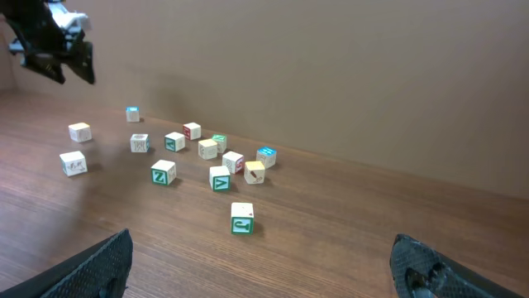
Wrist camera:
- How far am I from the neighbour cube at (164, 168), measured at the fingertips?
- ~38.3 cm
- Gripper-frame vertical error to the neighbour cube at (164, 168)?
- 14.3 cm down
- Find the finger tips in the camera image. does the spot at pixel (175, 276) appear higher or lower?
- lower
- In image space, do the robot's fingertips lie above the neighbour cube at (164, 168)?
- no
